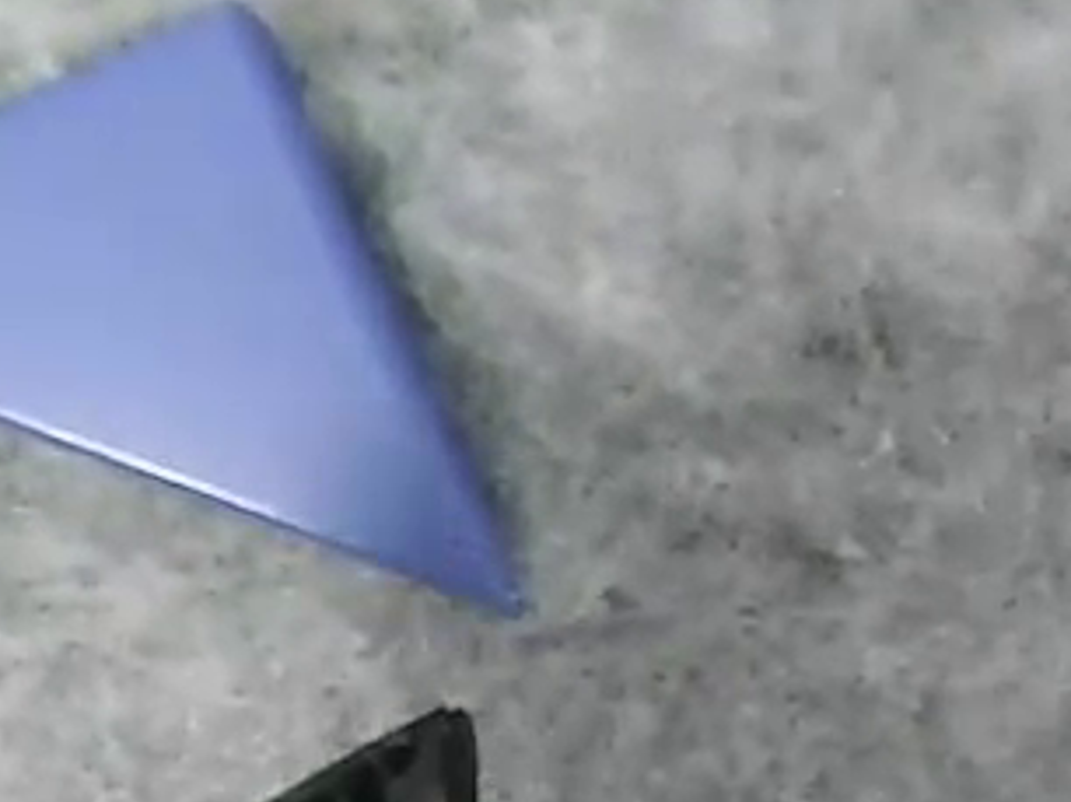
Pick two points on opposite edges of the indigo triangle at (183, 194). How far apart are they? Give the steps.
Physical size ≈ 3.4 cm
Edge pixels: (87, 453), (251, 13)
Apparent size = √((251 - 87)² + (453 - 13)²) = 470 px
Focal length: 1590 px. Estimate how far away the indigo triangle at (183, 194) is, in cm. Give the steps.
Depth = focal length · physical size / apparent size = 1590 · 3.4 / 470 = 11.5 cm
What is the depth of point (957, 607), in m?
0.130
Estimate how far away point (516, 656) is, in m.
0.130
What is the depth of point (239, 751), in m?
0.131
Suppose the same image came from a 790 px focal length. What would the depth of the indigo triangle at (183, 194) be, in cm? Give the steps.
Depth = focal length · physical size / apparent size = 790 · 3.4 / 470 = 5.7 cm
